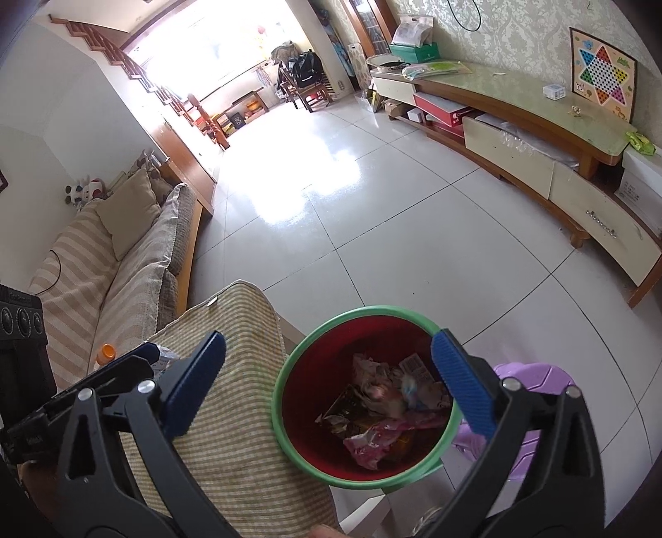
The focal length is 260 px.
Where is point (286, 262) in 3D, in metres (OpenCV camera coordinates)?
(-0.192, 0.011, 1.139)

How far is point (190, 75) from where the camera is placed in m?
2.82

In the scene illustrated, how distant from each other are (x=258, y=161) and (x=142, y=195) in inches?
45.60

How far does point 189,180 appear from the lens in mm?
1763

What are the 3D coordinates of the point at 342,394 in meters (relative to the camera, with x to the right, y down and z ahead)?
(0.021, 0.212, 0.362)

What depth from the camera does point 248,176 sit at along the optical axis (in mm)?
2041

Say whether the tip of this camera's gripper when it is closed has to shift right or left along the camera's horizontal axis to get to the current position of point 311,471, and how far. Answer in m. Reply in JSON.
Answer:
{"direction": "left", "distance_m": 0.022}

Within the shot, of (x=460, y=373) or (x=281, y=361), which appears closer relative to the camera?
(x=460, y=373)

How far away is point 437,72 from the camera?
0.88m

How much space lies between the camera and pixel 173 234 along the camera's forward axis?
3.851 ft

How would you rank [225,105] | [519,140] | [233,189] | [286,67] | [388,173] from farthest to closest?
[225,105], [286,67], [233,189], [388,173], [519,140]

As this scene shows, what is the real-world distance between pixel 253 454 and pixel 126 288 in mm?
1082

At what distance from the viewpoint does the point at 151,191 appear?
4.293 ft

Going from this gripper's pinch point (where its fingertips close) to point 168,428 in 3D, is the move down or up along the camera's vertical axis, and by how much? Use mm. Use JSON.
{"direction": "down", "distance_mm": 19}

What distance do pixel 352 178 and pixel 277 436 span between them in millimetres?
1279

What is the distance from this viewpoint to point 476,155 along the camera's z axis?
946mm

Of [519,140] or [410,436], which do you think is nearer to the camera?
[410,436]

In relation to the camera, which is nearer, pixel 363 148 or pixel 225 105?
pixel 363 148

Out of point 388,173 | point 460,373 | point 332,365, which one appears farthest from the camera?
point 388,173

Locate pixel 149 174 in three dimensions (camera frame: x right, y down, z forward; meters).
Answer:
(-1.229, -0.586, 1.354)

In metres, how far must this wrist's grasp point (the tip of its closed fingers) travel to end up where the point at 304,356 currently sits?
0.25

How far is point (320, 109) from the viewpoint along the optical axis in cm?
248.4

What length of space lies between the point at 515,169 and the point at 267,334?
1.00 metres

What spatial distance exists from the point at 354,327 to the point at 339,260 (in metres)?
0.66

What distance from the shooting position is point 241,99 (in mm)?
3500

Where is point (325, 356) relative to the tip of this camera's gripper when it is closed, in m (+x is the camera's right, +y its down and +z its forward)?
(-0.008, 0.116, 0.251)

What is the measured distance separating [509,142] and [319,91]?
242.3 centimetres
